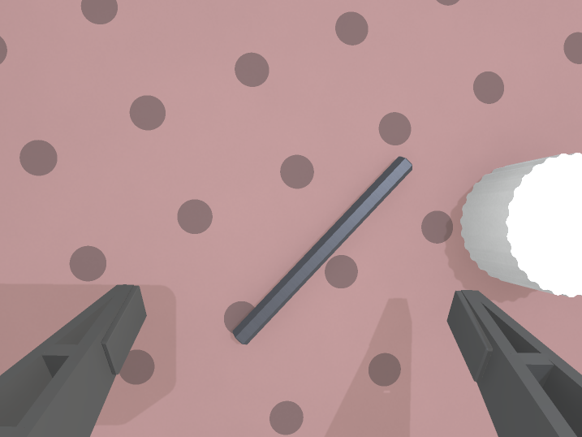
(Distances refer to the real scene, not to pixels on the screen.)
Q1. Distance between the spot at column 381, row 59 and the spot at column 141, row 264 please
A1. 10.7cm

Q2. Looking at this photo, what's the depth of the spot at column 381, row 59?
A2. 13.2cm

Q3. How far into the scene is the cap near column 530, row 224, counting from the camera?
A3. 11.0cm

Q4. Camera-to-spot at column 193, row 309 range?
A4. 12.7cm

Q5. Compute the depth of the spot at column 141, row 264 in camera coordinates.
A5. 12.5cm

